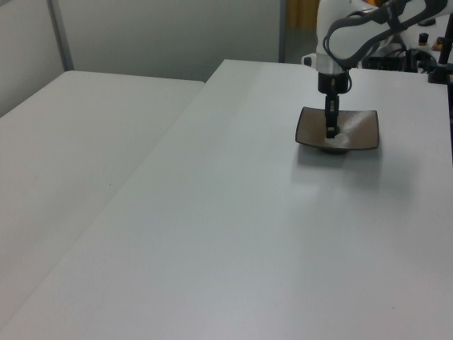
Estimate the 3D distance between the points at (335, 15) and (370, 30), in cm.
14.7
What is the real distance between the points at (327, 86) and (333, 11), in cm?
18.3
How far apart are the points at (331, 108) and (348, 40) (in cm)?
22.5
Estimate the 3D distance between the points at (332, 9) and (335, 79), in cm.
17.0
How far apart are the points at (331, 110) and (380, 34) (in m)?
0.26
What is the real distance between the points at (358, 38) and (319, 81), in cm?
22.2
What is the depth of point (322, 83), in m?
1.23
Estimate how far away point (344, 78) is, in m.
1.22
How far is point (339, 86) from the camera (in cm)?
122.3
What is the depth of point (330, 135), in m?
1.30
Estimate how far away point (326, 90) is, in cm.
123.6
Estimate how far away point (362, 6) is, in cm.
110.8
